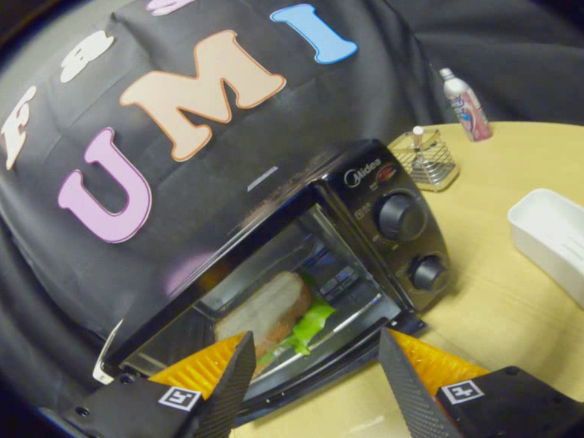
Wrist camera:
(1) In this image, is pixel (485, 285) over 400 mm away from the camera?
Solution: No
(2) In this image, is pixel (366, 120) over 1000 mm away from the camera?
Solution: No
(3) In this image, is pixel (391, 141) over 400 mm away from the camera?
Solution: Yes
